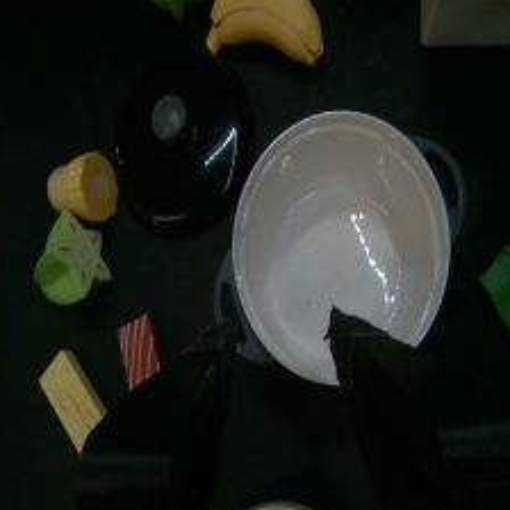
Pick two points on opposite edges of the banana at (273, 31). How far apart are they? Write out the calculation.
Physical span ≈ 8.9 cm
Edges: (210, 31), (322, 31)
Apparent span = 322 − 210 = 112 px
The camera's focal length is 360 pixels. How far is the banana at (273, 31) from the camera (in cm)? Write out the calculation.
Distance = focal length × physical span / apparent span = 360 × 8.9 / 112 = 28.6 cm
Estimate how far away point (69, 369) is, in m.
0.257
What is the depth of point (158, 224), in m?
0.270
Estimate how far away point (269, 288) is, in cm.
24.5
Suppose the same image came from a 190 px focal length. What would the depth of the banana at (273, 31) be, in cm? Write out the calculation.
Distance = focal length × physical span / apparent span = 190 × 8.9 / 112 = 15.1 cm
